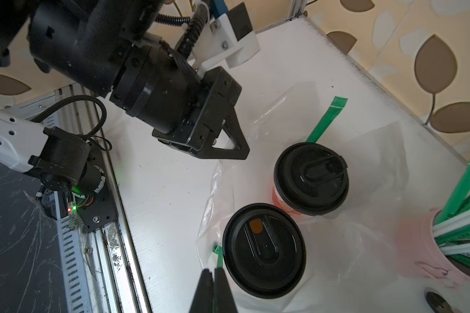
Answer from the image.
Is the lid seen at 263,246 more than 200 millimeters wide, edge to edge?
no

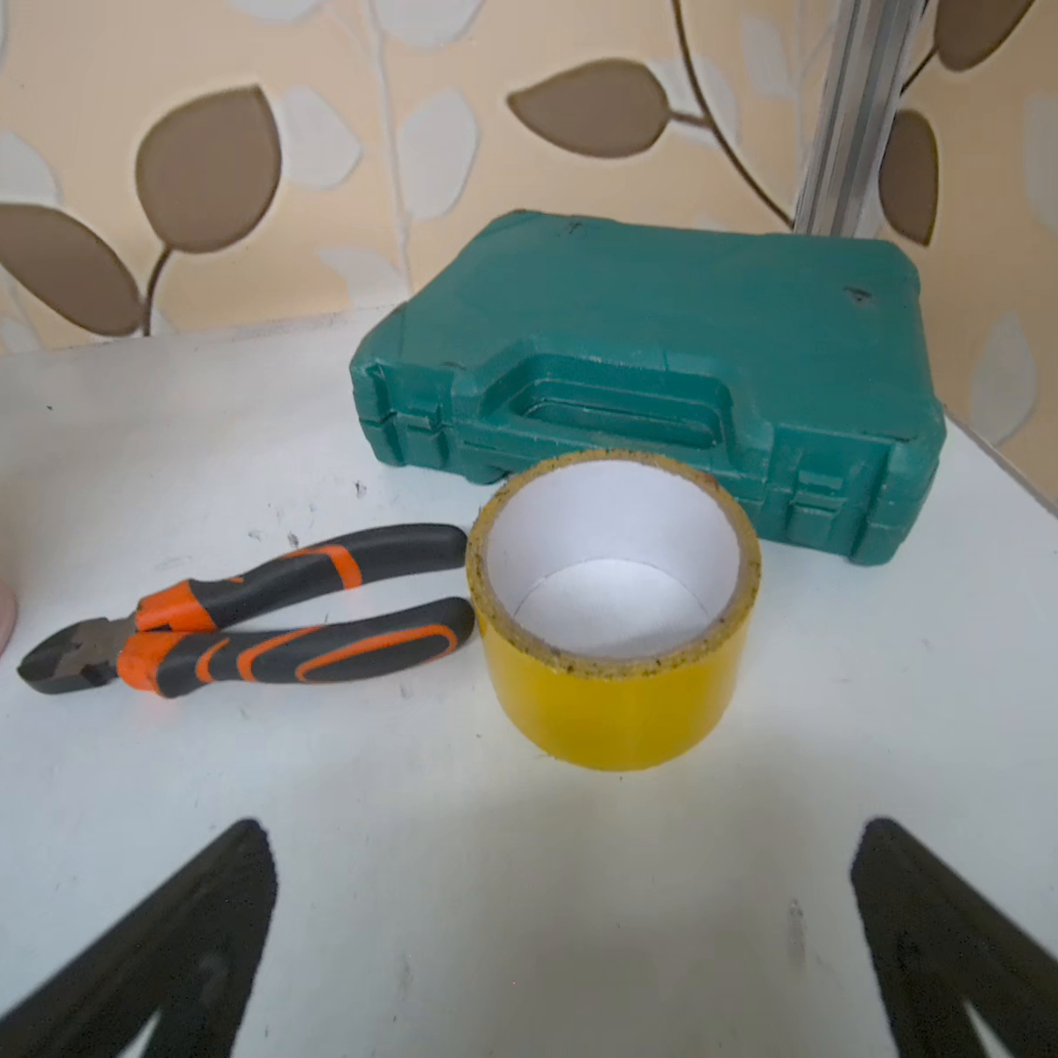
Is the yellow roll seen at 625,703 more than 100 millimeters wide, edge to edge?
no

